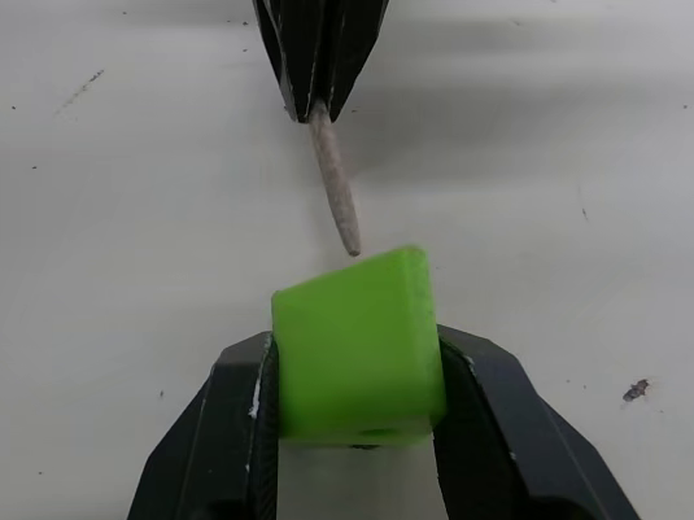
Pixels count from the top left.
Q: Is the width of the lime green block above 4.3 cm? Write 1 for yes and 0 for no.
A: 0
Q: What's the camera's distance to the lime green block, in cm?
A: 8.2 cm
